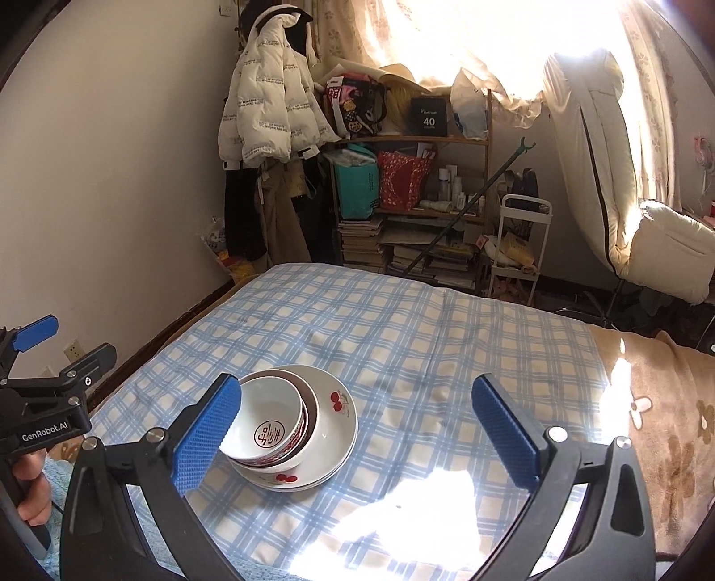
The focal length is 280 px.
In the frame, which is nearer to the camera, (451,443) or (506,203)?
(451,443)

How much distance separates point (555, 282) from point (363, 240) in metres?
1.05

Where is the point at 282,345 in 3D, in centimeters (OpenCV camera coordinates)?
(-12.9, 8.4, 45.9)

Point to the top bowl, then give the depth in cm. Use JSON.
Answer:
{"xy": [268, 423], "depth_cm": 29.6}

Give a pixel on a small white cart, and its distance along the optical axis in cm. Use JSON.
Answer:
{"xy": [519, 250], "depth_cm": 85.3}

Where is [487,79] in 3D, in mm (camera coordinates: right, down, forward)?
(508, -841, 733)

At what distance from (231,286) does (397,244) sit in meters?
0.92

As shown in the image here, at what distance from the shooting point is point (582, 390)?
0.31m

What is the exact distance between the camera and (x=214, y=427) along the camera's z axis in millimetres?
81

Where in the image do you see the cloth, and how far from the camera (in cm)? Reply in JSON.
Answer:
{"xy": [402, 340], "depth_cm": 46.3}

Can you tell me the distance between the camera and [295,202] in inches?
47.42

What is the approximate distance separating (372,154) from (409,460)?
1.07 m

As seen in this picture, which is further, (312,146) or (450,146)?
(450,146)

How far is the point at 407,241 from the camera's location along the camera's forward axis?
1.18 metres

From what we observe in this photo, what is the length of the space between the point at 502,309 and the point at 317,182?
42.18 inches

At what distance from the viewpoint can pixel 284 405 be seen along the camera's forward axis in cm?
29.3

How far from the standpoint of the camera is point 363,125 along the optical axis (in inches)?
38.88

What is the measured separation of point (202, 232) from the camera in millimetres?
1154

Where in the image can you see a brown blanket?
(661, 402)

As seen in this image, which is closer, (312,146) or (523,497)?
(523,497)

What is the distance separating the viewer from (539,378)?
0.35 meters
